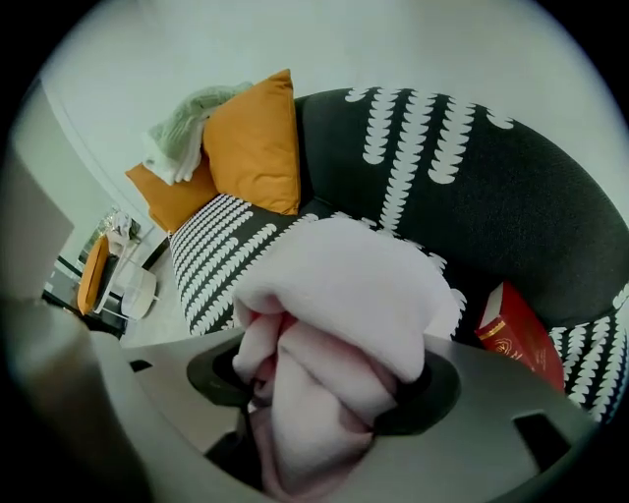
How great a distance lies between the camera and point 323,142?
1.056ft

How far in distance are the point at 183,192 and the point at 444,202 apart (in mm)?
919

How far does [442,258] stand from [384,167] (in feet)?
0.793

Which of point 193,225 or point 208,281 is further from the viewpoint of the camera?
point 193,225

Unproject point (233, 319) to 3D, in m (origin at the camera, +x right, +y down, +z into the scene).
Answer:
(-0.182, 0.152, 0.287)

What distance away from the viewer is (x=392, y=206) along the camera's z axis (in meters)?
0.300

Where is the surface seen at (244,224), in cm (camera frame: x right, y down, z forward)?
(-23.2, -8.7, 45.1)

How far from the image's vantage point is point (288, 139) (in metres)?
0.322

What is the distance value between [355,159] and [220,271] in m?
0.436

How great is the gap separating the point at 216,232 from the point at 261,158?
0.294 m

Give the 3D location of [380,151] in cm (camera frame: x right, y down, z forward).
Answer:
(12.9, -19.6, 24.8)

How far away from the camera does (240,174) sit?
409 mm

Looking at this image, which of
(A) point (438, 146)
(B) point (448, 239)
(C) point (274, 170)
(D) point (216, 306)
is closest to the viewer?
(A) point (438, 146)

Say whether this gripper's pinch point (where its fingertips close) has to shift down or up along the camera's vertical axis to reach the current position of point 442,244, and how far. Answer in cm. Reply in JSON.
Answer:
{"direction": "up", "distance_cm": 6.8}

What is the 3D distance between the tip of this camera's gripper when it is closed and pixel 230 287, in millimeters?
301

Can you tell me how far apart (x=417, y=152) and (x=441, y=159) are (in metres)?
0.044

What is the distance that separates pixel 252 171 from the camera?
381mm

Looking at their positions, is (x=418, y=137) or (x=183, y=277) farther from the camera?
(x=183, y=277)

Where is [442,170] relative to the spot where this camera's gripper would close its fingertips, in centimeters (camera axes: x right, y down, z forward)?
(22.3, -19.1, 8.2)

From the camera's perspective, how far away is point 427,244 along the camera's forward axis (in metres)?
0.292

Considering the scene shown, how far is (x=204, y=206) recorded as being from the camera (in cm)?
62.9

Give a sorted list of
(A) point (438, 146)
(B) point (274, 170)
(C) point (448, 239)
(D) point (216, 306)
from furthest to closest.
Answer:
1. (B) point (274, 170)
2. (D) point (216, 306)
3. (C) point (448, 239)
4. (A) point (438, 146)

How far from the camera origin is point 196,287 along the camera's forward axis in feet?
1.160

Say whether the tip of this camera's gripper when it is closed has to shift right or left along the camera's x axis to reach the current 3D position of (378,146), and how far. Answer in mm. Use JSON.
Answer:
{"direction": "right", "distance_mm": 131}

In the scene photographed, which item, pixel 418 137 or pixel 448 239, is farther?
pixel 448 239

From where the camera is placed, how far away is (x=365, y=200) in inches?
13.68

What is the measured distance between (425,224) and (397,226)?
0.215ft
